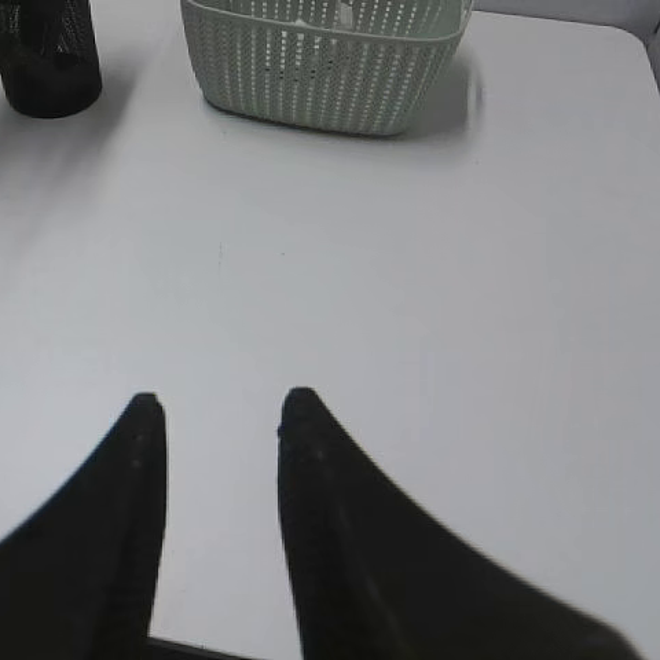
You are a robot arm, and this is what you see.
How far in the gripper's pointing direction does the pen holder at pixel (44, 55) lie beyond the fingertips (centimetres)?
41.1 cm

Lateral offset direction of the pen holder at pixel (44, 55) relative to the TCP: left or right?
left

